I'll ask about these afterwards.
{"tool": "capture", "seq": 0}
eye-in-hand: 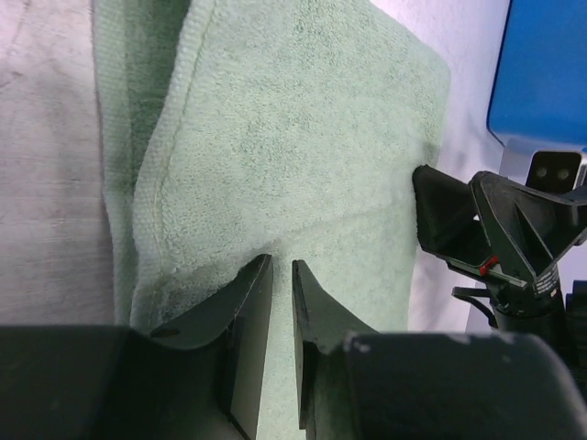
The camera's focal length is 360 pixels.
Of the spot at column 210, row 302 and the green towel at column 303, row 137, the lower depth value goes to the spot at column 210, row 302.
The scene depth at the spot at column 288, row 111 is 146mm.
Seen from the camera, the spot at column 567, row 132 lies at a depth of 401mm.
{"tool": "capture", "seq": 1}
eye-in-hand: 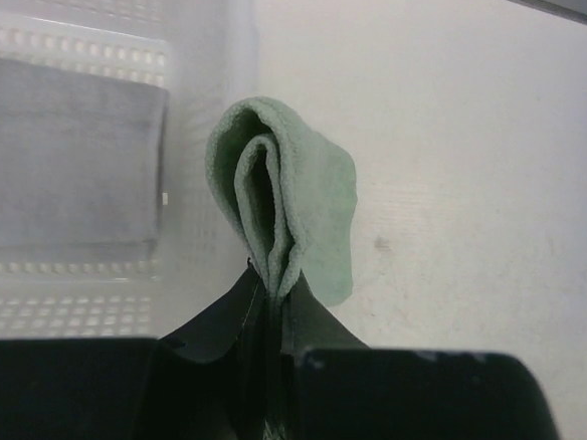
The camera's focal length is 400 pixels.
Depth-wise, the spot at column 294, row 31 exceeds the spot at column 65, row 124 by 77mm.
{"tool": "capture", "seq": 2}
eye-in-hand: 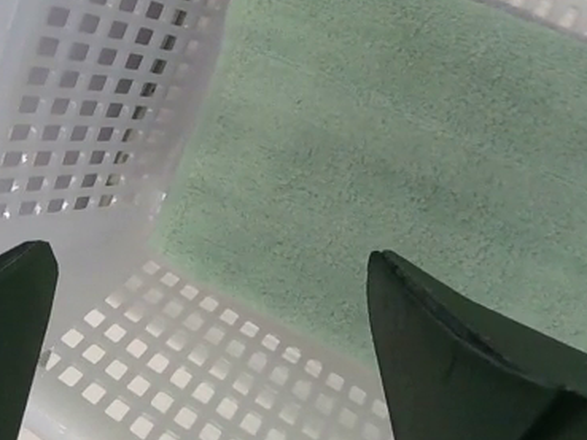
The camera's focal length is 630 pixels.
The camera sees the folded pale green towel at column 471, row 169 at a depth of 223mm.
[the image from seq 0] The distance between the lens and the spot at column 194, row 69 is 107mm.
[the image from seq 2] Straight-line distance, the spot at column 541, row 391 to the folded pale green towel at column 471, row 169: 160mm.
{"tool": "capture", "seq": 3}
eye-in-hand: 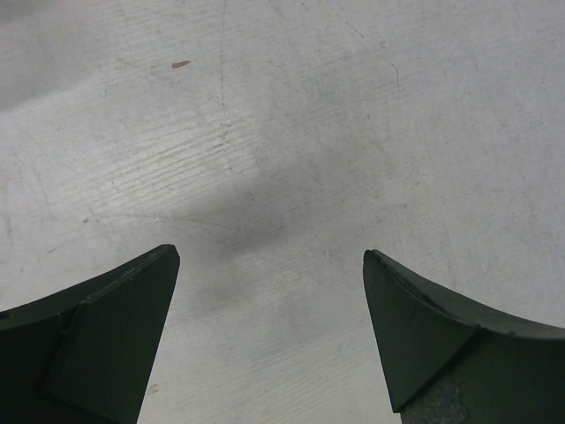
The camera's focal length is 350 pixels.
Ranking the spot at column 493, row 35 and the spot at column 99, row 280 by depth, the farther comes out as the spot at column 493, row 35.
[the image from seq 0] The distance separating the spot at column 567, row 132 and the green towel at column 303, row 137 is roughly 397mm.
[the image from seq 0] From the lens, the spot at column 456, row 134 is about 356mm away.
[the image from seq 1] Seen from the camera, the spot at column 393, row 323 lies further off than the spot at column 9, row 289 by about 109mm.
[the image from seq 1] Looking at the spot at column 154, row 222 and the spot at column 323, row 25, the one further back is the spot at column 323, row 25.
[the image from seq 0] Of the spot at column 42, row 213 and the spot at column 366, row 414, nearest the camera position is the spot at column 366, row 414.
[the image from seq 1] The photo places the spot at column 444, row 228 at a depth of 395mm.
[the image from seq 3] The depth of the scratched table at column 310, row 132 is 253mm.
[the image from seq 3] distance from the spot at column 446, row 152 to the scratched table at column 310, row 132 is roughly 112mm
